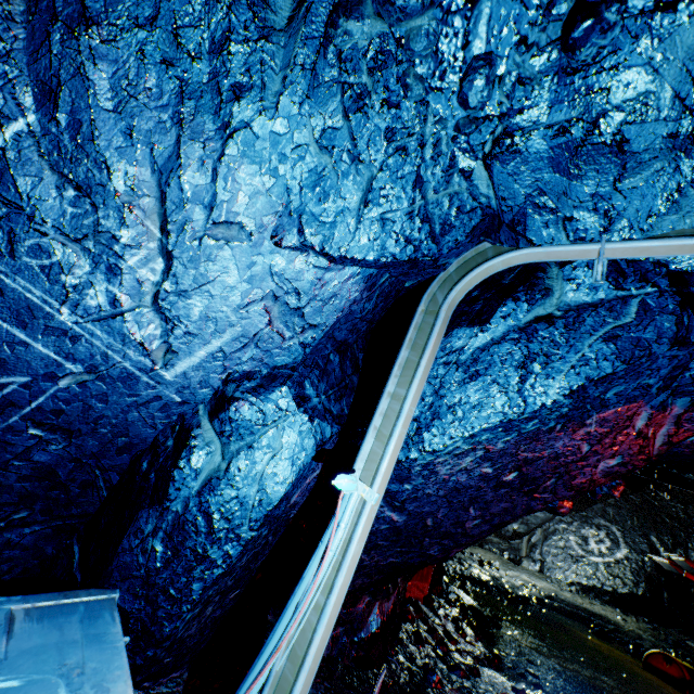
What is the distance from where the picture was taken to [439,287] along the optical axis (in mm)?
2389

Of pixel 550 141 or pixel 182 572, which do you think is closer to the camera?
pixel 550 141

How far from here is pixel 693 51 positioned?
4.36 ft

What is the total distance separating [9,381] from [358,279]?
1989 mm

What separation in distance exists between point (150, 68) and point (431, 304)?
187 centimetres

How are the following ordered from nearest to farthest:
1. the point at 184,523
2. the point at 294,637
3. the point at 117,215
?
1. the point at 117,215
2. the point at 294,637
3. the point at 184,523

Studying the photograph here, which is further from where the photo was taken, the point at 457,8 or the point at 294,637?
the point at 294,637

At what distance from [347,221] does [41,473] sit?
2.43m

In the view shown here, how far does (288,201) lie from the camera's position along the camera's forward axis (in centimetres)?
186

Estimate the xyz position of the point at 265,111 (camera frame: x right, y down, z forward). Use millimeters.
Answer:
(-377, -1085, 1597)

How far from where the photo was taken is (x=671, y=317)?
1970 mm

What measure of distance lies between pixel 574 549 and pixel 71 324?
18218 millimetres

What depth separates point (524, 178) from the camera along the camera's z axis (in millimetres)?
1838

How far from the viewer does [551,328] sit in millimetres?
2105

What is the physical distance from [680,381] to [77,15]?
3532mm

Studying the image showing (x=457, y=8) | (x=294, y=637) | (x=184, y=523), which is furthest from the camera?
(x=184, y=523)

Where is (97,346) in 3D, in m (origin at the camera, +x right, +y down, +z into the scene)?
(-1.36, 0.00, 1.89)

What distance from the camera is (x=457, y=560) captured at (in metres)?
10.8

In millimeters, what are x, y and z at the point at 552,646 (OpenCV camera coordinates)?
(4231, 6173, 7145)

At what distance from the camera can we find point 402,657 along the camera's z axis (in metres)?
4.32

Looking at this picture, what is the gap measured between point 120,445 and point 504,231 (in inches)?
110

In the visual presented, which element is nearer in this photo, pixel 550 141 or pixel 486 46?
pixel 486 46

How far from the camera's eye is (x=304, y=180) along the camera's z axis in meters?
1.82
